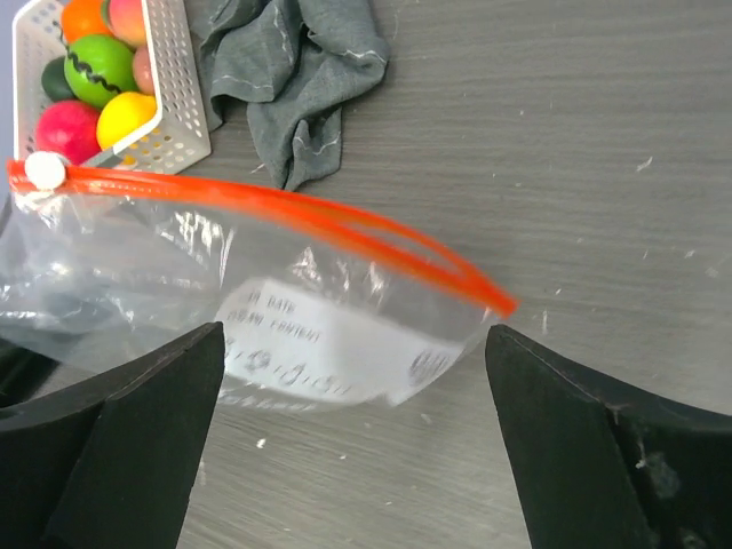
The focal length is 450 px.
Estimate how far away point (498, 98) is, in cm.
37.9
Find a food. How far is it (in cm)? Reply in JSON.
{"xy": [66, 125], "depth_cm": 48.9}
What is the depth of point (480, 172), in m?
0.370
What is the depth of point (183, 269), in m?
0.210
